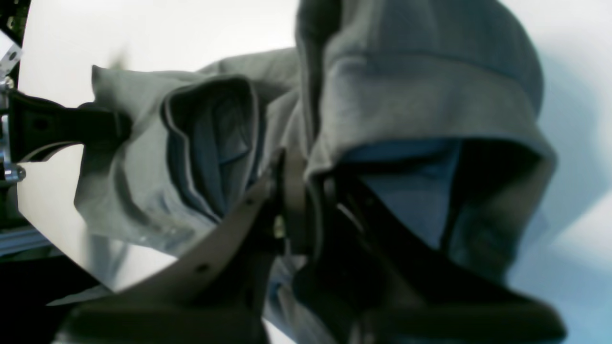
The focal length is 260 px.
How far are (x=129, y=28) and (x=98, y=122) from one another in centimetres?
12.7

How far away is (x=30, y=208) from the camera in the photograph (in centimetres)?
45.7

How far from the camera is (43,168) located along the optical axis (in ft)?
1.386

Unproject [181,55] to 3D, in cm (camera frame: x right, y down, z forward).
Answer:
(-12.3, -11.6, 26.0)

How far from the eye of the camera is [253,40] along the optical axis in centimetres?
21.9

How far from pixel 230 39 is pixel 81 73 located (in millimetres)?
270

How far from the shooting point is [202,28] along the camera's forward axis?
0.813 feet

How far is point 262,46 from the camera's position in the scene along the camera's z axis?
214mm

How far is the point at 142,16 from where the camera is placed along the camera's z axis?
0.289 m

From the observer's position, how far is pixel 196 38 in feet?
0.822

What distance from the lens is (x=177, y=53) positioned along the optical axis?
263 mm

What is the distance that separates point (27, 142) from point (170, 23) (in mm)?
173

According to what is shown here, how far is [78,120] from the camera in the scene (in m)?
0.248

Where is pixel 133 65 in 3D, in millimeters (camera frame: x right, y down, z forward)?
(-198, -123, 299)

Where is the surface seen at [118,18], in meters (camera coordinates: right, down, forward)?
(-0.225, -0.185, 0.311)
